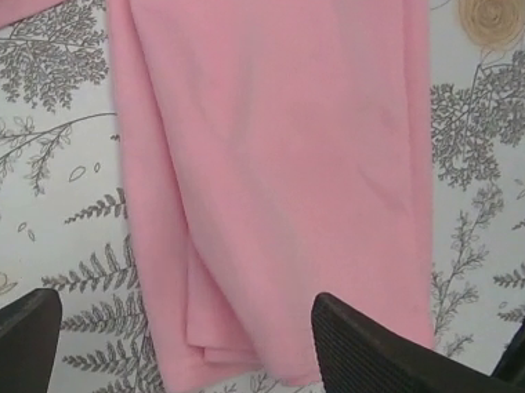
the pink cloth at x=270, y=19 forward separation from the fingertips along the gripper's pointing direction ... 0.158 m
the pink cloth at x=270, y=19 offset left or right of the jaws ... Right 0.039 m
